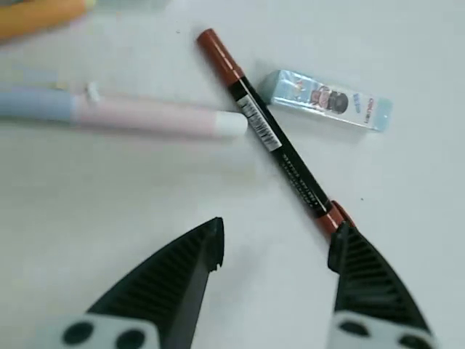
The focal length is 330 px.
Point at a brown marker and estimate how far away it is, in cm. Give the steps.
Location: (327, 214)
Opposite edges: (261, 138), (278, 125)
Size in pixels = √((278 - 261)² + (138 - 125)²) = 21 px
True size ≈ 1.1 cm
Depth = focal length · true size / size in pixels = 330 · 1.1 / 21 = 17.3 cm
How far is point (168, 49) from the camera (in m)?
0.161
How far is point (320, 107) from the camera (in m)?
0.176
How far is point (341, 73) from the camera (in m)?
0.183
